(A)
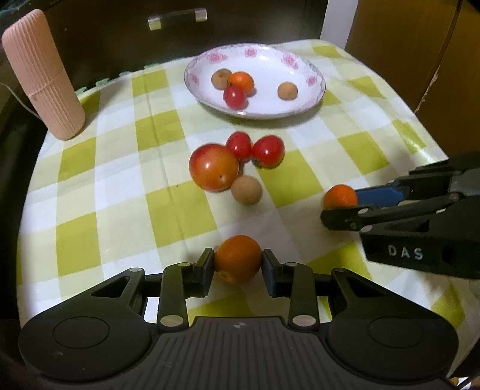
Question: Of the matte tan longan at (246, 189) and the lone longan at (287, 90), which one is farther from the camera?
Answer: the lone longan

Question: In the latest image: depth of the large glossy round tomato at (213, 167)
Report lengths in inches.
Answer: about 7.2 inches

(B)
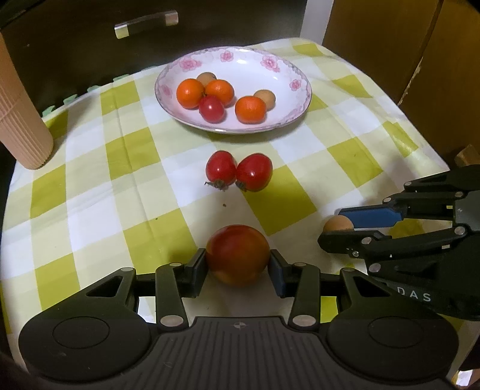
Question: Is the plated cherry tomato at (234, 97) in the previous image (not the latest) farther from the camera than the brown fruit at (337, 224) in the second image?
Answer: yes

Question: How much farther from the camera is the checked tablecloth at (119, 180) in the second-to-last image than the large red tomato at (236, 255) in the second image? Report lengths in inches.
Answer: 3.2 inches

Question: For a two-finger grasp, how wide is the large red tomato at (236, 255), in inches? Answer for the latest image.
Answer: about 1.5 inches

